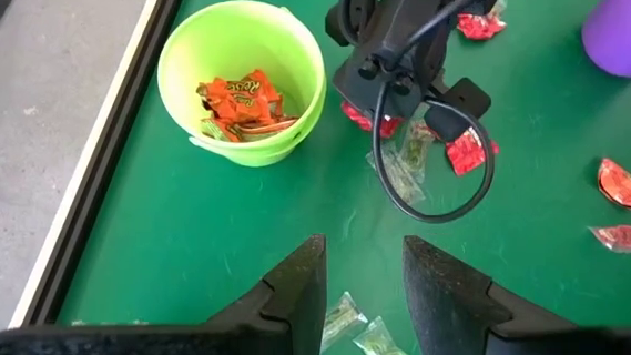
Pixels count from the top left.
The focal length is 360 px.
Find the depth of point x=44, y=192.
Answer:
1.246 m
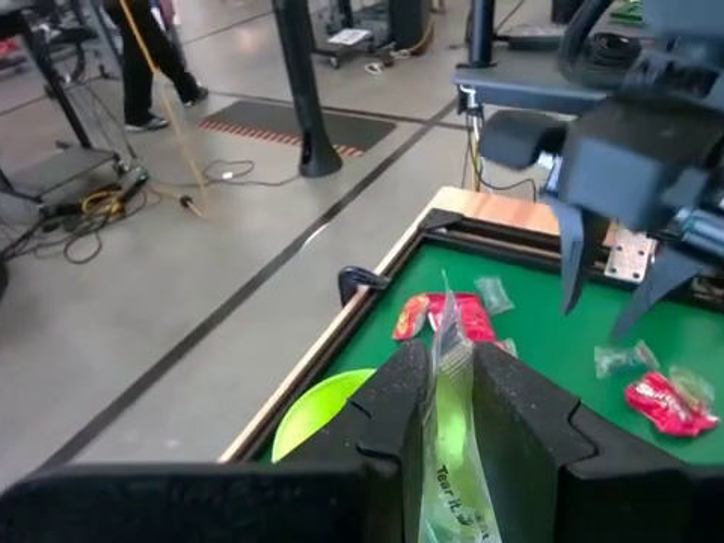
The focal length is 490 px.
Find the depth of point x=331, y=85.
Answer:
3.997 m
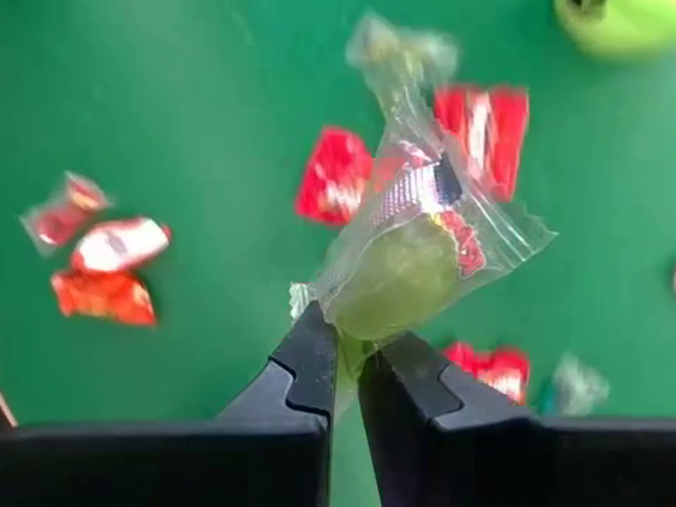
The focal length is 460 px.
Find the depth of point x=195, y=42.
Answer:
0.337 m
